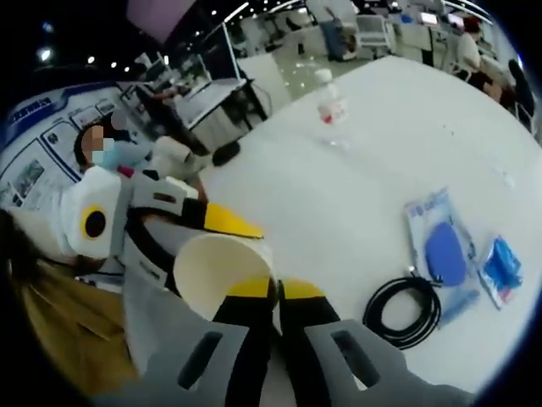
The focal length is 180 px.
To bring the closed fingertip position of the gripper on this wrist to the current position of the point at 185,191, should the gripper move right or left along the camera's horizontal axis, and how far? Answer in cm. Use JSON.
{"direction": "left", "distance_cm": 8.2}

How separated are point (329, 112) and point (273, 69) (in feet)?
5.972

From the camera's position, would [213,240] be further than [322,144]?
No

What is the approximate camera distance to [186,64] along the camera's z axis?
9.611ft

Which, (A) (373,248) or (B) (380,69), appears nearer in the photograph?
(A) (373,248)

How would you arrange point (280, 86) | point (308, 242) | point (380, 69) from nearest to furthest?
point (308, 242), point (380, 69), point (280, 86)

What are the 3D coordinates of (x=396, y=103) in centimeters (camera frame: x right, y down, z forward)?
(36.7, -29.0, 39.0)

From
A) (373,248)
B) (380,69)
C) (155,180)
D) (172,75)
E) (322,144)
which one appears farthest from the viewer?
(172,75)

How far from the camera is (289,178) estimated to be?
0.387 meters

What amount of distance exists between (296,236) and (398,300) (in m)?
0.205

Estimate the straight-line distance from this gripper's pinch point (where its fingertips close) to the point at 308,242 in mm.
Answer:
173

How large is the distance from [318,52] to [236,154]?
14.240 ft

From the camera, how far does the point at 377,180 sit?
301mm

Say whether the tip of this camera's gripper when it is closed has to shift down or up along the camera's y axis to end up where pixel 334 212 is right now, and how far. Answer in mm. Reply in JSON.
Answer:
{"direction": "up", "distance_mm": 34}

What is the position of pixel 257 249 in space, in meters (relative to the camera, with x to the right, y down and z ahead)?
(-0.011, 0.032, 0.115)

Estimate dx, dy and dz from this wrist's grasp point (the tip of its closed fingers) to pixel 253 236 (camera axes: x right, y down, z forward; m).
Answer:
(-0.027, -0.028, 0.008)

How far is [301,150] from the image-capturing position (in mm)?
423

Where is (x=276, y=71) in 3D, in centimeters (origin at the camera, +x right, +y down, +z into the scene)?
(2.1, -143.9, 164.1)

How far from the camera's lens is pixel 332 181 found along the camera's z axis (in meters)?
0.341

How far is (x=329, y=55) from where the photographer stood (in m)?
2.552

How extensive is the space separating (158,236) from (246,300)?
0.117 m

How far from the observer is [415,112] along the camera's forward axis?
347mm

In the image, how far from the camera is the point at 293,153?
1.401ft

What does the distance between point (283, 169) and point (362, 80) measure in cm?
51.9

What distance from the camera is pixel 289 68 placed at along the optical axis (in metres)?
3.156

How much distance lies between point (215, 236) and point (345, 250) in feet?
0.721

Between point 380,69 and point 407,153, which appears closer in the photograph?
point 407,153
